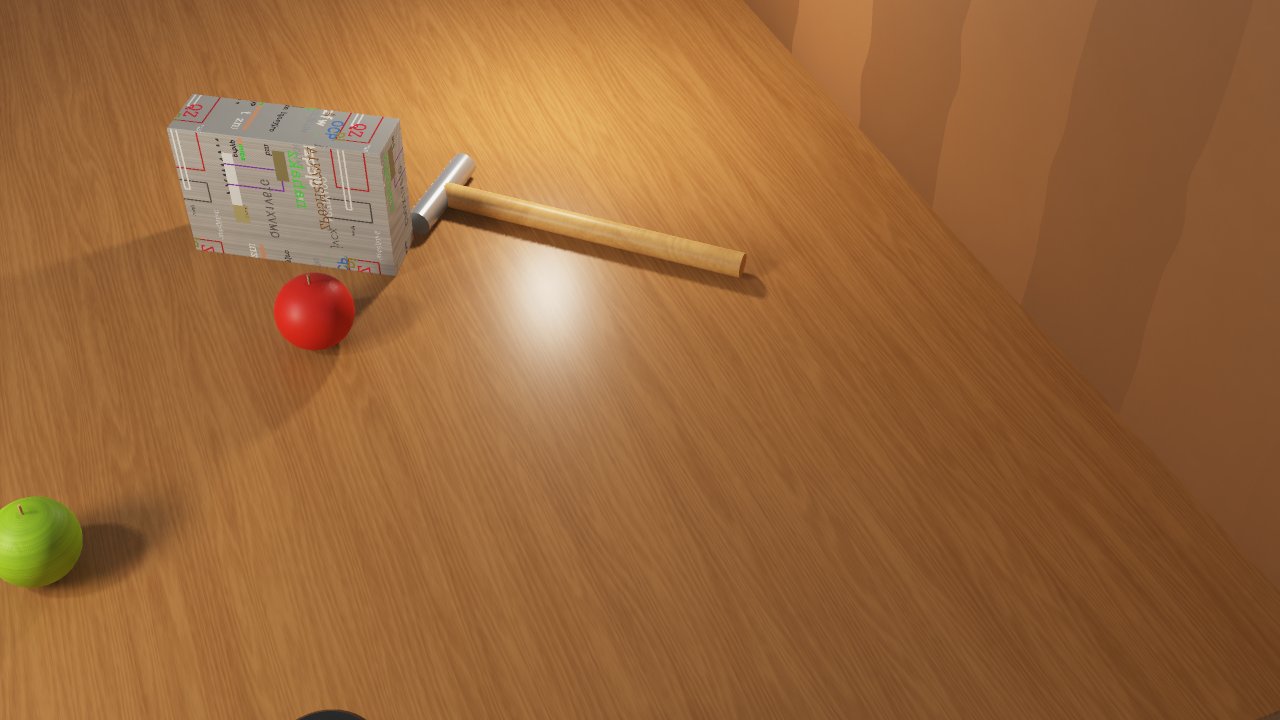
Input: For the log: distance between the hammer located at (563, 222) and the spot at (526, 508) (feet)?
Output: 1.2 feet.
Input: What's the distance from my viewpoint to the box located at (293, 183) (feet)?
Output: 4.6 feet.
Input: What distance is the hammer located at (563, 222) from the camera at (feet)?
Output: 4.9 feet.
Input: Which is nearer to us in this shot, the spot at (200, 469) or the spot at (420, 189)?
Output: The spot at (200, 469).
Input: The spot at (204, 234) and the spot at (378, 37): which is further from the camera?
Output: The spot at (378, 37).
